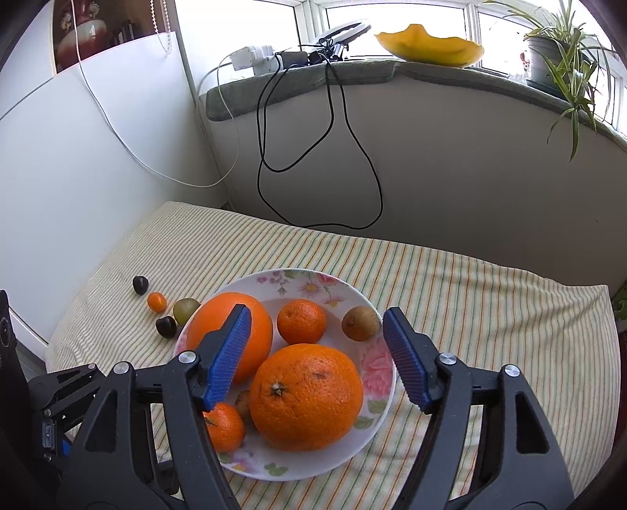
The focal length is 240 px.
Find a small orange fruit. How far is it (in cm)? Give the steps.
Position in the image: (301, 321)
Edge pixels: (276, 322), (326, 320)
Apparent size = √((326 - 276)² + (322 - 320)²) = 50 px
True size ≈ 3.8 cm
Distance = focal length · true size / apparent size = 240 · 3.8 / 50 = 18.2 cm
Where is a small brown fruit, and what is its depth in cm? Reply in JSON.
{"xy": [360, 323], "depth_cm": 16.3}
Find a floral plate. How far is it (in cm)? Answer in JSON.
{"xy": [275, 287], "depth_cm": 21.7}
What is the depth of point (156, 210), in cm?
43.6
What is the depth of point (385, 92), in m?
0.301
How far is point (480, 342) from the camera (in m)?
0.162
